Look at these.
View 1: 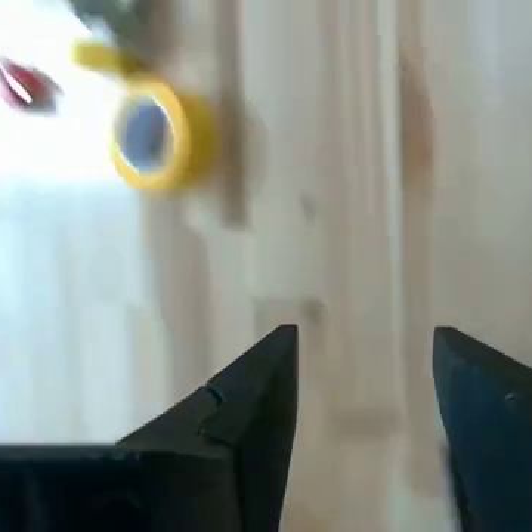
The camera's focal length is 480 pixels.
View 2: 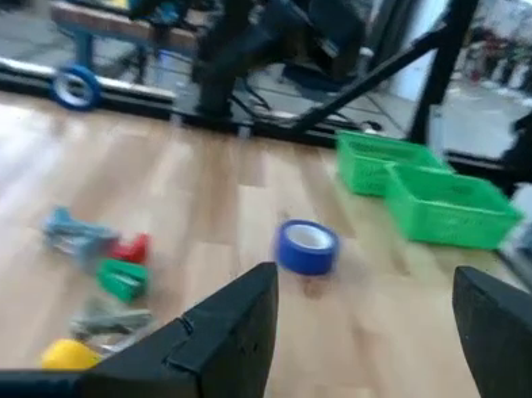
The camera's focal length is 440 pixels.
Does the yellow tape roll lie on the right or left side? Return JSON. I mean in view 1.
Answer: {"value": "left"}
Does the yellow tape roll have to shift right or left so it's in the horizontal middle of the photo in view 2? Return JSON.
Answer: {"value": "right"}
